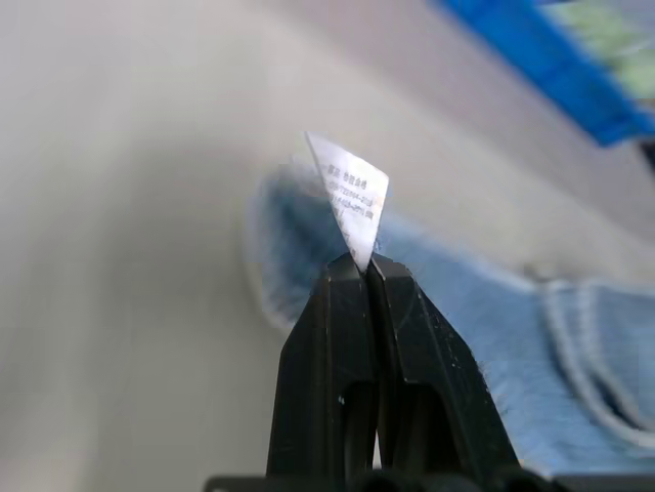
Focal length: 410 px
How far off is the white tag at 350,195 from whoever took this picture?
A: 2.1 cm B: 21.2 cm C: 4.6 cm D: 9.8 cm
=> D
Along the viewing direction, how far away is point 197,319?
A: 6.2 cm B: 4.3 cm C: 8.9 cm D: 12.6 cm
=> D
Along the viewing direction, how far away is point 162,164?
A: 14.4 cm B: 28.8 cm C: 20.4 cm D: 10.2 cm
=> A
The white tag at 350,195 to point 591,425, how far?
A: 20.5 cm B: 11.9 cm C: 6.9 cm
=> A
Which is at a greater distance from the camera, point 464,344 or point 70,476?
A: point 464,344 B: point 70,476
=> B
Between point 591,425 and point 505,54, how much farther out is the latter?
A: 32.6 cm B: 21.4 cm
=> B
